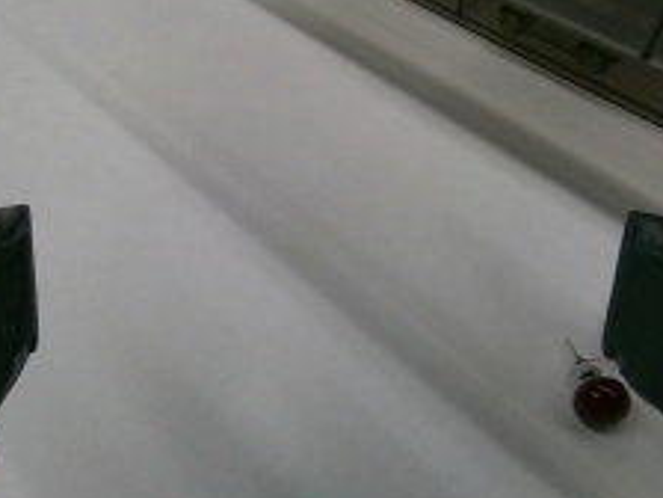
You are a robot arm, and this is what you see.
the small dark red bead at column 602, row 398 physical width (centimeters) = 1.1
